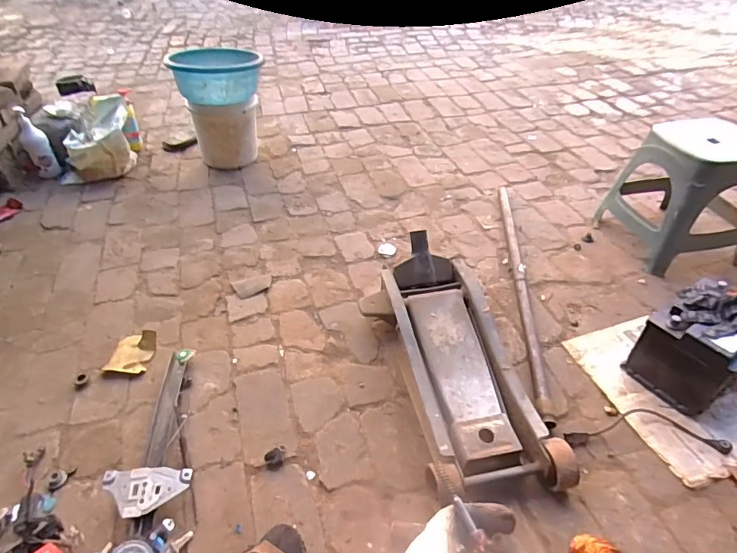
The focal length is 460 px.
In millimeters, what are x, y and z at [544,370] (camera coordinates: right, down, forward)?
(395, 213, 1068)

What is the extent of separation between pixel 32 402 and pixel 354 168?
1.23 meters

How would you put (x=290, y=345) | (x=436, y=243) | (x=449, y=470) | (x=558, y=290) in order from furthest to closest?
(x=436, y=243), (x=558, y=290), (x=290, y=345), (x=449, y=470)

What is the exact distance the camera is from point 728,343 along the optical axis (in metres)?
0.90

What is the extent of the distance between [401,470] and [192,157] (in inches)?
57.27

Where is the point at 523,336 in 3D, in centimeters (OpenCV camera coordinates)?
(37.3, 14.6, 114.6)

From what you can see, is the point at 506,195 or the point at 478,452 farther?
the point at 506,195

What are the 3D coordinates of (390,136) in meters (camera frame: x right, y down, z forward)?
(0.088, -0.577, 1.914)

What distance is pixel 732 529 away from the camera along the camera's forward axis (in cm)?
84.2

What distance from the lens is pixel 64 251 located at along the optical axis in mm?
1373

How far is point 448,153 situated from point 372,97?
2.043 feet

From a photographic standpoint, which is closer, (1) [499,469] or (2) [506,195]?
(1) [499,469]

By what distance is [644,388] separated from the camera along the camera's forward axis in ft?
3.40

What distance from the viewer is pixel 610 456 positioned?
934mm

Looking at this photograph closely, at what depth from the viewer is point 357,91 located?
7.440ft

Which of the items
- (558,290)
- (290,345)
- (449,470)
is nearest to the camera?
(449,470)

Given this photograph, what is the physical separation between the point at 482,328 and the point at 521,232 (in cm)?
53.4

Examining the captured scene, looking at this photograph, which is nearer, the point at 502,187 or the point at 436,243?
the point at 436,243

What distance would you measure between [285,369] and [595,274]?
882 millimetres

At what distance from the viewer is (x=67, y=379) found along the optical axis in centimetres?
101.7

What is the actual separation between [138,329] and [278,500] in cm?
58.3

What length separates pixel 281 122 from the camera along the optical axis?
2.06 m

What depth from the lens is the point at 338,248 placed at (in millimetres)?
1394
